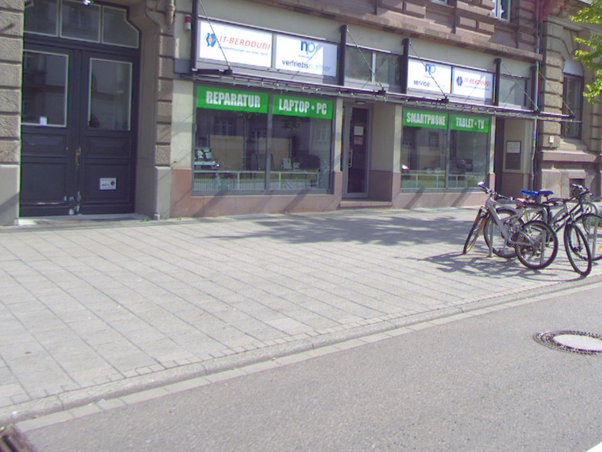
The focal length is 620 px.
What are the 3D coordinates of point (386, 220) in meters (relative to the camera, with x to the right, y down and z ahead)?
(1.75, -0.11, 12.75)

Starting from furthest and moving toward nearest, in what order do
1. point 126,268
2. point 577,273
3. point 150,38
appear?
point 150,38 > point 577,273 > point 126,268

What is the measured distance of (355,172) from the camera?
1623cm

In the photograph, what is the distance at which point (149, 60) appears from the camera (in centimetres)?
1140

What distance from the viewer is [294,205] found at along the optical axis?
523 inches

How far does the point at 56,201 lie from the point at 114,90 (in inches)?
112

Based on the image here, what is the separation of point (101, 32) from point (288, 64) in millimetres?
3759

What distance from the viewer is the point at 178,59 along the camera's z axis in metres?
11.3

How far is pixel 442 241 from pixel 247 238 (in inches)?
128

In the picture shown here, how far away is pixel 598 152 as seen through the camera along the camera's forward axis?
2110cm

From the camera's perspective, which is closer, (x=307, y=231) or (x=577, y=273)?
(x=577, y=273)

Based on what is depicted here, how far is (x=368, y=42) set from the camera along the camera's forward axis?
1415cm

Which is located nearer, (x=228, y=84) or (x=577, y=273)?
(x=577, y=273)

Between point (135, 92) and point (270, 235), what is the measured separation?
3.94 meters

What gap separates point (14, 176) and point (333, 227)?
5.39 metres

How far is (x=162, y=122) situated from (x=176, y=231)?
7.45ft

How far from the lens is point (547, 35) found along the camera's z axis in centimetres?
1844

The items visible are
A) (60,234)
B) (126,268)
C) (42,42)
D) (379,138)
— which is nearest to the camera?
(126,268)

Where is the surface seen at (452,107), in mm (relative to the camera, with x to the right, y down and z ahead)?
(4016, -3005, 16162)

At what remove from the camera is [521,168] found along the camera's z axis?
61.2 ft

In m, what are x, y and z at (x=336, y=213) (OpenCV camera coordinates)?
(0.78, -0.27, 13.57)

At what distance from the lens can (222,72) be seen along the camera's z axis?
411 inches
